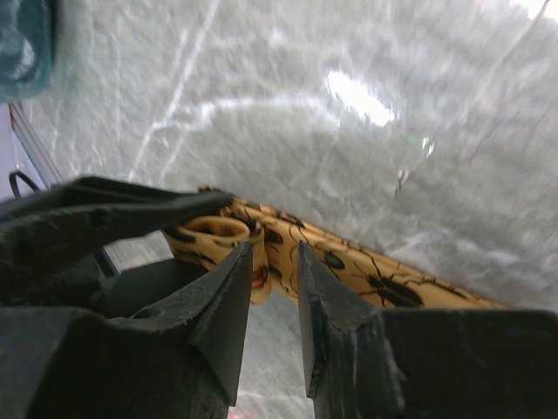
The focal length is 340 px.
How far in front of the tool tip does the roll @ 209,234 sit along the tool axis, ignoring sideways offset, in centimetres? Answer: about 2.1 cm
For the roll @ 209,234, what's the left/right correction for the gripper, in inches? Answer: left by 1.3 in
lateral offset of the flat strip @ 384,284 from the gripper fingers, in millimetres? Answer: right by 44 mm
